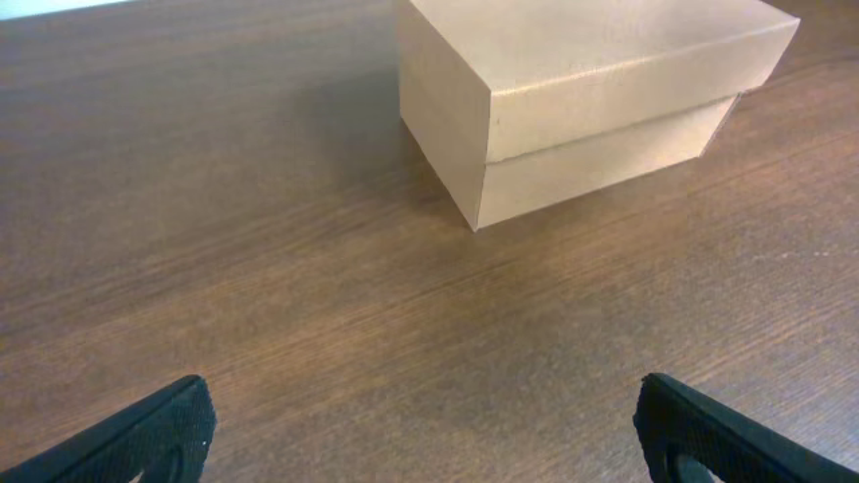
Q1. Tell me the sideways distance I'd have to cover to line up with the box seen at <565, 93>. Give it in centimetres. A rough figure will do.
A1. 7 right

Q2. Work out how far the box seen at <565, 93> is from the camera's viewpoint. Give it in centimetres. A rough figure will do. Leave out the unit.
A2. 21

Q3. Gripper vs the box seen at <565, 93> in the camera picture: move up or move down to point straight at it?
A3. up

